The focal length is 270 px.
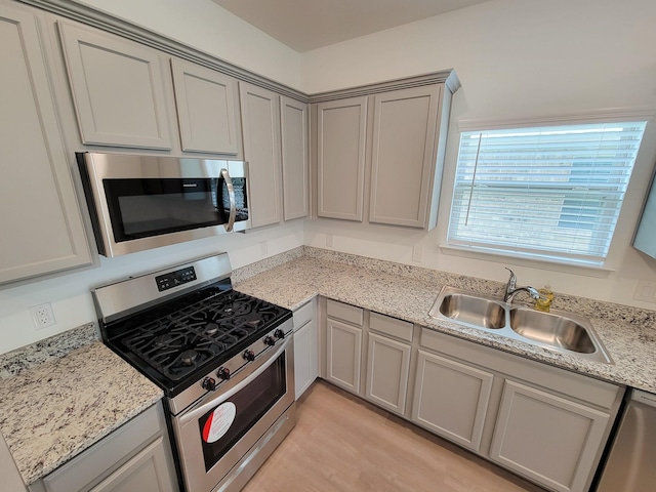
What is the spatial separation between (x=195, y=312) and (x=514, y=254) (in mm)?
2093

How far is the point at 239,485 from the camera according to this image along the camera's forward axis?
1.50m

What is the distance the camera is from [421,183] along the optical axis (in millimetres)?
1794

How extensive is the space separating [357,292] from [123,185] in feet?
4.89

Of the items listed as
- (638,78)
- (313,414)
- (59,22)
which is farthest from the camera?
(313,414)

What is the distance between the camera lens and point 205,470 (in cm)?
127

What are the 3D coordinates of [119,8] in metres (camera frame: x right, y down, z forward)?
(-1.02, -1.16, 1.32)

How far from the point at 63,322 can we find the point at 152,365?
1.68ft

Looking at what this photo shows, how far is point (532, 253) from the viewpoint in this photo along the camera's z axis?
5.84ft

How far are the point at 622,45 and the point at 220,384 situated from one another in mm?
2643

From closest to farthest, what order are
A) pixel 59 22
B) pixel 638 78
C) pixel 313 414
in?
pixel 59 22, pixel 638 78, pixel 313 414

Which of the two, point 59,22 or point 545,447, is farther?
point 545,447

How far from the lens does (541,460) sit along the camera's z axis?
146cm

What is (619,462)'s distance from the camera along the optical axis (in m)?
1.25

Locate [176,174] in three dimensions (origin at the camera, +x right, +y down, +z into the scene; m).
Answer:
(-0.72, -0.34, 1.29)

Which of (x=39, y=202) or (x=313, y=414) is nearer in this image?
(x=39, y=202)

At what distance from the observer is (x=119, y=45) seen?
1.09m

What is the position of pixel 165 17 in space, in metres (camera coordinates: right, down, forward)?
(-0.90, -1.26, 1.50)

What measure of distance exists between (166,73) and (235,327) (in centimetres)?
129

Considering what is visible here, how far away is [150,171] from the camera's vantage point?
120cm

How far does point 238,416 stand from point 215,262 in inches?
37.3

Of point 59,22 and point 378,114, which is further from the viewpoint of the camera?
point 378,114

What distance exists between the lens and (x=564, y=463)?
4.61ft
